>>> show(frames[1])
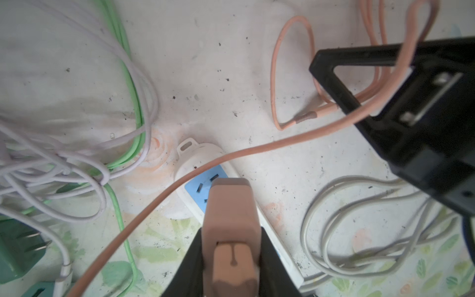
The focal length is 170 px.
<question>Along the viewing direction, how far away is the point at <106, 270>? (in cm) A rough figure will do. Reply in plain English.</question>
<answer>The range from the camera to the point at <106, 270> is 17 centimeters.</answer>
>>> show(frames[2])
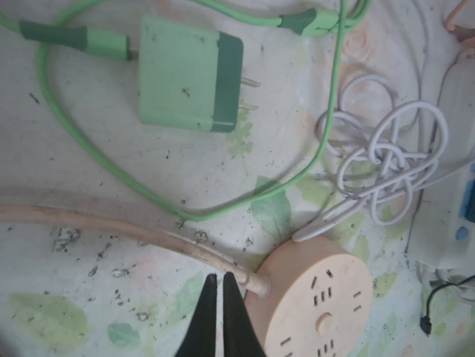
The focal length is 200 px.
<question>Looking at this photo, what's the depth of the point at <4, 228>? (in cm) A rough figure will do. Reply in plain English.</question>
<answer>Looking through the camera, the point at <4, 228> is about 8 centimeters away.</answer>
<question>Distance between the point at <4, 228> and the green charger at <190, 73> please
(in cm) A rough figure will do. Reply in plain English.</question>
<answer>The 3D distance between the point at <4, 228> and the green charger at <190, 73> comes to 11 centimeters.</answer>
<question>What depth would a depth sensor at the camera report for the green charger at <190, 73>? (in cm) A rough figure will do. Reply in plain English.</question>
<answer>The range from the camera to the green charger at <190, 73> is 8 centimeters.</answer>
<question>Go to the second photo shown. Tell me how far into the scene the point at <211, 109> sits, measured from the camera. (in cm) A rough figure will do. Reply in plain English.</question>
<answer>The point at <211, 109> sits 9 centimeters from the camera.</answer>
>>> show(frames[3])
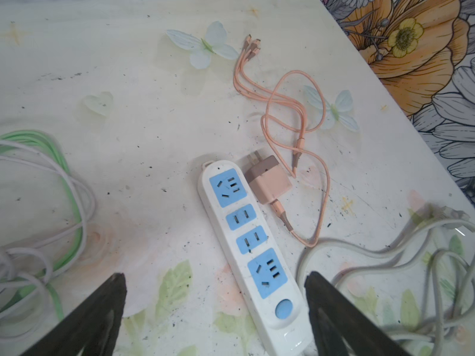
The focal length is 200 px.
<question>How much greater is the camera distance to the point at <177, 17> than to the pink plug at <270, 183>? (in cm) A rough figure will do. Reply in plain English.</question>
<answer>Subtracting the depth of the pink plug at <270, 183> from that of the point at <177, 17> gives 7 centimeters.</answer>
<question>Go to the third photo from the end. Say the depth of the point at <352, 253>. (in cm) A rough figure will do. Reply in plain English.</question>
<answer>The range from the camera to the point at <352, 253> is 24 centimeters.</answer>
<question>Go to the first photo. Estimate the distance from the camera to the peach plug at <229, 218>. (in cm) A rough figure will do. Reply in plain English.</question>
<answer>The peach plug at <229, 218> has a depth from the camera of 7 centimeters.</answer>
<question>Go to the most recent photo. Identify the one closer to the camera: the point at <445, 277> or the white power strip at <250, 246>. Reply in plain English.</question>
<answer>Of the two, the point at <445, 277> and the white power strip at <250, 246>, the one nearest the camera is the white power strip at <250, 246>.</answer>
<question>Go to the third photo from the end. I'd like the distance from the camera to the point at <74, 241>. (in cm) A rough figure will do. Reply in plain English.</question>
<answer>From the lens, the point at <74, 241> is about 15 centimeters away.</answer>
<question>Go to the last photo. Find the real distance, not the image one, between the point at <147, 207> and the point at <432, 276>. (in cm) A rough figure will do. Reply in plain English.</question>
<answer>The direct distance between the point at <147, 207> and the point at <432, 276> works out to 40 centimeters.</answer>
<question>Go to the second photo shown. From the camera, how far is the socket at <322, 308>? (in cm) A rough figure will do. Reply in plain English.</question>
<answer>Relative to the camera, the socket at <322, 308> sits at a depth of 15 centimeters.</answer>
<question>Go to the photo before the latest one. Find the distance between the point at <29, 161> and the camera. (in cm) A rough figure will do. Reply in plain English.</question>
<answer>The camera depth at the point at <29, 161> is 8 centimeters.</answer>
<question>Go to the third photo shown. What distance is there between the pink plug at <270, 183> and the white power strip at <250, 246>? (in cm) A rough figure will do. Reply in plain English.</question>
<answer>Measured in 3D, the distance from the pink plug at <270, 183> to the white power strip at <250, 246> is 7 centimeters.</answer>
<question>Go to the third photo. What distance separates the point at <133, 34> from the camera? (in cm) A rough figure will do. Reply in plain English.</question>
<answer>The point at <133, 34> lies at roughly 28 centimeters from the camera.</answer>
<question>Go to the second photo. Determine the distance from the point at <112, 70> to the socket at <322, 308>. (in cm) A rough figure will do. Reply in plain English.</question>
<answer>Straight-line distance, the point at <112, 70> to the socket at <322, 308>: 19 centimeters.</answer>
